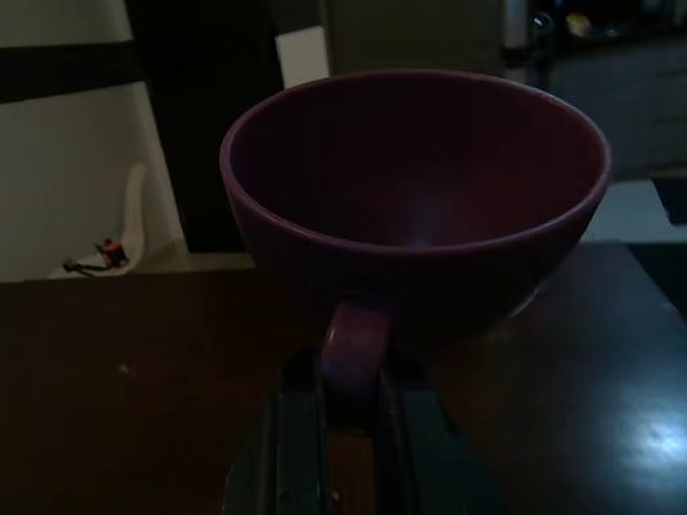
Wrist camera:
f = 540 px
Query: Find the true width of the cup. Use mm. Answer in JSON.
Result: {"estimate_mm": 79}
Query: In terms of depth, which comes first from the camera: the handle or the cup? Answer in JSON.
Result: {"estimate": "handle"}
